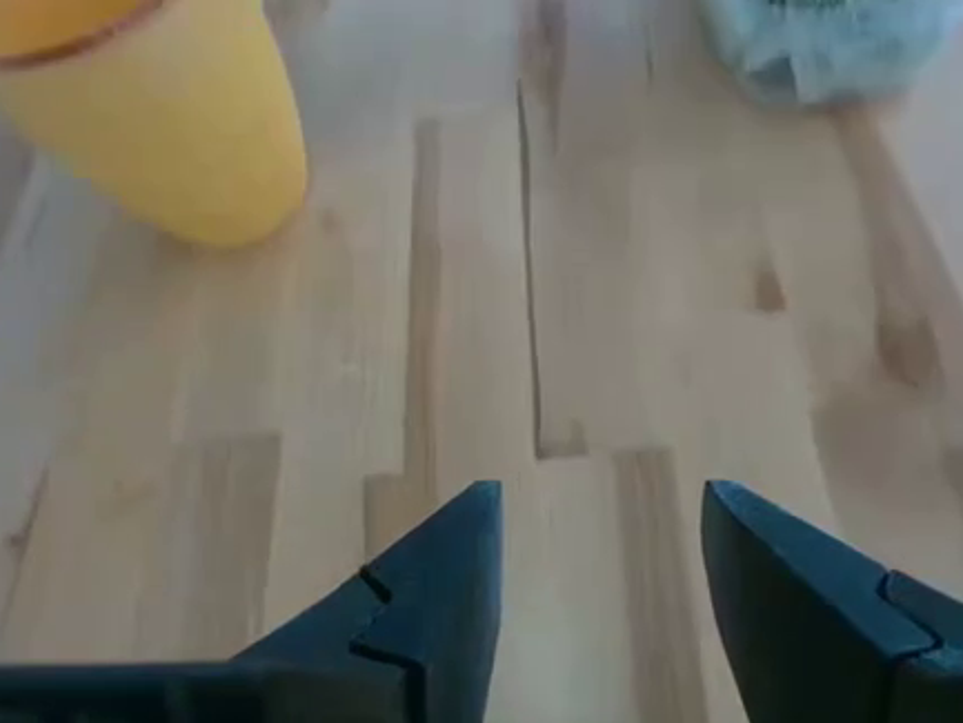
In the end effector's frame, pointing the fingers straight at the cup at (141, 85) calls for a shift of 12.9 centimeters left and 6.7 centimeters up.
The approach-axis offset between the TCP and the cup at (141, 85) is 13.1 centimeters.
